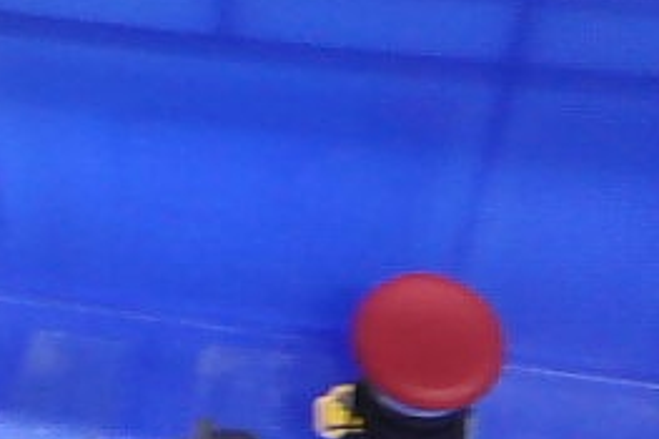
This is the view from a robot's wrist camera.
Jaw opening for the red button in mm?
Edge to edge, the red button spans 35 mm.

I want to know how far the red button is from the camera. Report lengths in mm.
From the lens, the red button is about 296 mm away.

